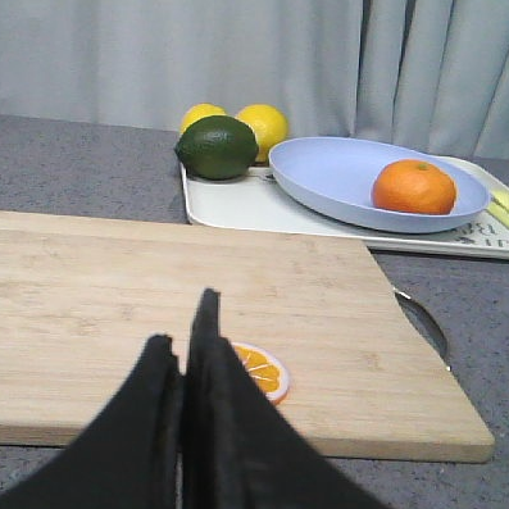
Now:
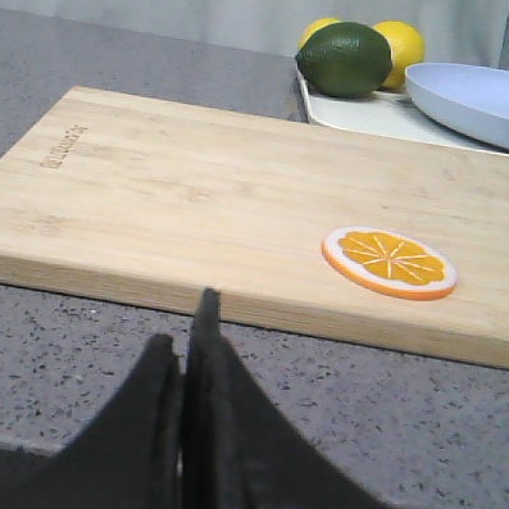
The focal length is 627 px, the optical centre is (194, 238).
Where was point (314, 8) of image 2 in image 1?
[192, 88]
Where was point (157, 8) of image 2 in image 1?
[48, 96]
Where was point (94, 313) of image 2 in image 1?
[0, 459]
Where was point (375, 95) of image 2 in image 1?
[249, 172]
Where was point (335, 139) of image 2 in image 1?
[206, 239]
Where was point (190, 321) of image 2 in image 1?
hidden
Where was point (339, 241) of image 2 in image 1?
hidden
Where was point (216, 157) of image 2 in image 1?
[102, 278]
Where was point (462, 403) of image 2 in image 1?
hidden
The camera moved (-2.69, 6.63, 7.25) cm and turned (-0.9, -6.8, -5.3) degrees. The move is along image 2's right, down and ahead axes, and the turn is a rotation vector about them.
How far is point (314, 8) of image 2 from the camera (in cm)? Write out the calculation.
Same point in image 1: (192, 88)
Lens distortion: small
Without the rotation = (192, 88) rotated by (0.9, 6.8, 5.3) degrees = (281, 80)
Disparity in y = 80 - 8 = 72 px
Pixels from centre = 80 - 238 = -158 px
Depth = (focal length × move down - pixels from centre × move ahead) / disparity = (627 × 6.63 - (-158) × 7.25) / 72 = (4157.01 - (-1145.5)) / 72 = 5302.51 / 72 = 73.6 cm
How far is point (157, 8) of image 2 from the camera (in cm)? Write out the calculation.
Same point in image 1: (48, 96)
Lens distortion: small
Without the rotation = (48, 96) rotated by (0.9, 6.8, 5.3) degrees = (138, 79)
Disparity in y = 79 - 8 = 71 px
Pixels from centre = 79 - 238 = -159 px
Depth = (focal length × move down - pixels from centre × move ahead) / disparity = (627 × 6.63 - (-159) × 7.25) / 71 = (4157.01 - (-1152.75)) / 71 = 5309.76 / 71 = 74.8 cm
